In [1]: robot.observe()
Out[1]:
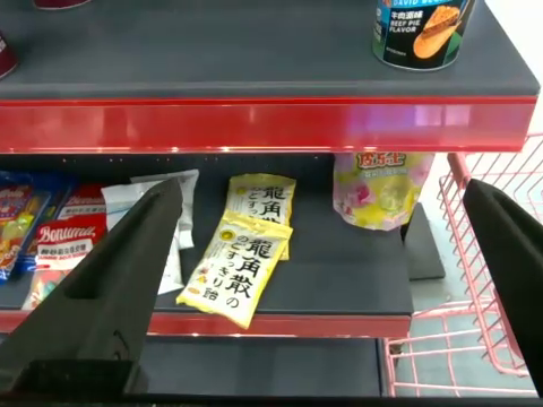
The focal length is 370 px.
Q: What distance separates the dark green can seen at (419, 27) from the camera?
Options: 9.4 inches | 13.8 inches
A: 9.4 inches
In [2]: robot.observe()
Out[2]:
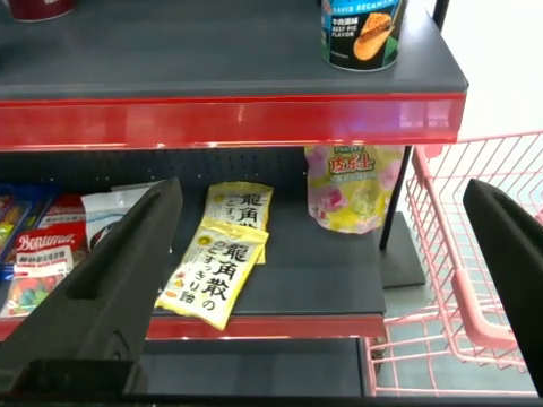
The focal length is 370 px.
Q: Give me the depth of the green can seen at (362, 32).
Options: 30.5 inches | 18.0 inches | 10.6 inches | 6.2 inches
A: 10.6 inches
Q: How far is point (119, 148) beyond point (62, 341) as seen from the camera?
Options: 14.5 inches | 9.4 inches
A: 9.4 inches
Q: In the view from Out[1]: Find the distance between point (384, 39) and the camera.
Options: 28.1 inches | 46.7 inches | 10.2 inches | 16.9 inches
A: 10.2 inches
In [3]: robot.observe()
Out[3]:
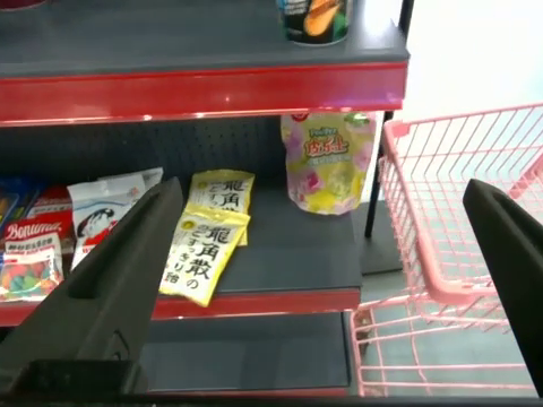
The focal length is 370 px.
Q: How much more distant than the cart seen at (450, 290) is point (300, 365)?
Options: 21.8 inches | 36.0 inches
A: 21.8 inches
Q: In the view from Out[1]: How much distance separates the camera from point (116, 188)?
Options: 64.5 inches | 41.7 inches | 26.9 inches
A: 26.9 inches
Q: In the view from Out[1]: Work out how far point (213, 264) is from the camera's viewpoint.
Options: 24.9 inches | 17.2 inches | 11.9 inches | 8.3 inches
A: 24.9 inches
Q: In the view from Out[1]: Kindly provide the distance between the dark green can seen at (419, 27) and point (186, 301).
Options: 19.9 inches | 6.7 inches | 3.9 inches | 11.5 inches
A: 19.9 inches
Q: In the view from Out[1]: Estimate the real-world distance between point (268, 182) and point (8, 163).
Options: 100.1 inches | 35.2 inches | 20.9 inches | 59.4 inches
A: 20.9 inches
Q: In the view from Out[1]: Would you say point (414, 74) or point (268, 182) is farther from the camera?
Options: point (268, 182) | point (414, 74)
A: point (268, 182)
